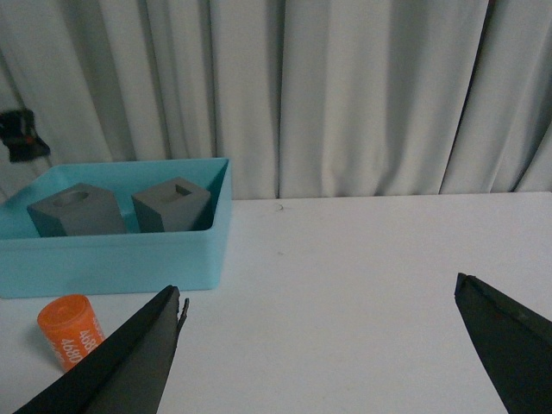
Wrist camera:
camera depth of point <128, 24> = 50.8 cm.
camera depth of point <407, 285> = 47.4 cm.
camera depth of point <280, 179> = 67.2 cm.
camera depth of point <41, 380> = 36.2 cm.
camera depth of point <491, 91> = 56.2 cm.
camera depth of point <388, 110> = 60.1 cm.
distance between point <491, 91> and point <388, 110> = 16.4 cm.
